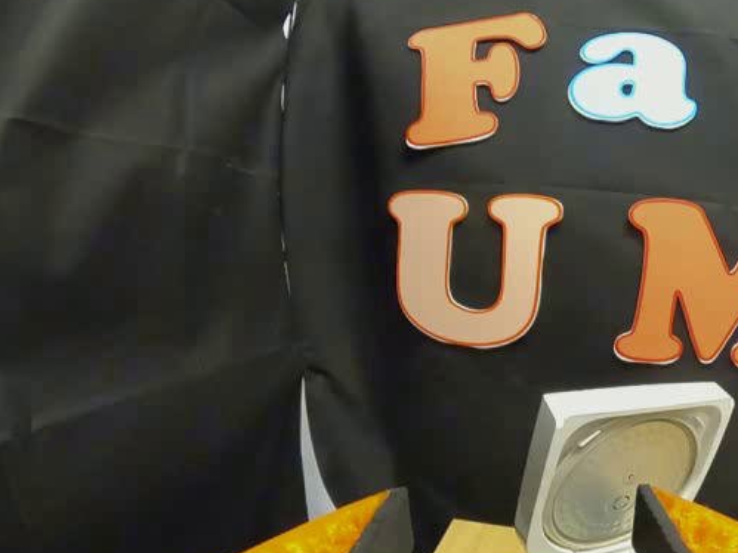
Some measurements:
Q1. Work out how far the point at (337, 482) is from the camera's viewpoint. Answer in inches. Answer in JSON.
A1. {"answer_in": 40.4}

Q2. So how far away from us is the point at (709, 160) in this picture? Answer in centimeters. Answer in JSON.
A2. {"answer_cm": 62.3}

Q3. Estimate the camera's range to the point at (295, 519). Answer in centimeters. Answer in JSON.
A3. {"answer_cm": 92.1}

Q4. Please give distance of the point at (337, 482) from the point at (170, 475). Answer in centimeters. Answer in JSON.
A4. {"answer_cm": 50.6}

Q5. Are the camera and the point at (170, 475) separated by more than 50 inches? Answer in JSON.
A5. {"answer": false}

